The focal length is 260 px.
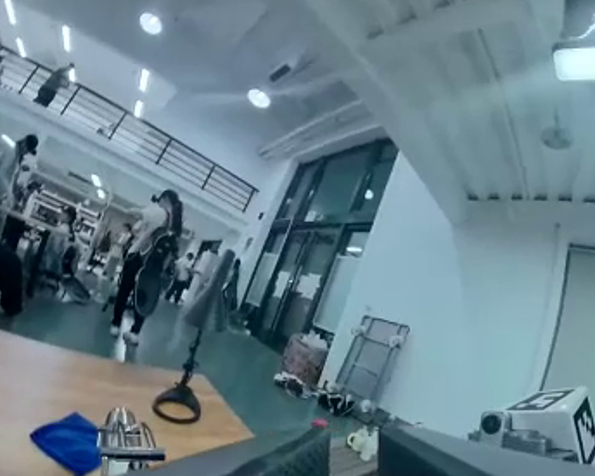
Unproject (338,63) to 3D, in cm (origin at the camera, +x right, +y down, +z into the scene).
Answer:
(21.8, -114.7, 161.5)

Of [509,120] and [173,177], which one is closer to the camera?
[509,120]

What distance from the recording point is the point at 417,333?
2.325 metres

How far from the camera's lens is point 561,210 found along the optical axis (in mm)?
1754

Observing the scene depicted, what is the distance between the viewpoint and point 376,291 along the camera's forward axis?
2.970m

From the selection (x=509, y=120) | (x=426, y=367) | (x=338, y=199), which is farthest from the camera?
(x=338, y=199)

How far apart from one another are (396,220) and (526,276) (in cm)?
173.2

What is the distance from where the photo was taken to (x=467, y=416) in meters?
1.569

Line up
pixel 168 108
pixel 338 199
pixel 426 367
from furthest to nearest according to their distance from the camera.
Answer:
pixel 168 108, pixel 338 199, pixel 426 367

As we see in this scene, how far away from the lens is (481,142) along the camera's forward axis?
5.955 ft

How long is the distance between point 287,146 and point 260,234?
2272mm

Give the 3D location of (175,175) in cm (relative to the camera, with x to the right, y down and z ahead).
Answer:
(-273.4, -145.1, 593.9)

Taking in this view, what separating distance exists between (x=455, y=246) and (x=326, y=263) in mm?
2268

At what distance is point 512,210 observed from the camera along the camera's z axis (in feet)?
6.956

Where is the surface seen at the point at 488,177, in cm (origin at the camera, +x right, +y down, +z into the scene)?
(174.3, -66.1, 209.3)

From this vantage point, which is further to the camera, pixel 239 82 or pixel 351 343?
pixel 239 82

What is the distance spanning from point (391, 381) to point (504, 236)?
6.279 feet

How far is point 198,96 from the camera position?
5874 millimetres

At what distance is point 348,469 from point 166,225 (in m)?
2.556

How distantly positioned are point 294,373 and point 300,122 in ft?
16.747

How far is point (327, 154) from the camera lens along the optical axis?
20.083ft

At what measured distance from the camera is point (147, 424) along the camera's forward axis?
53.0 centimetres

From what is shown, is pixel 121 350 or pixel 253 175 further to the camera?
pixel 253 175
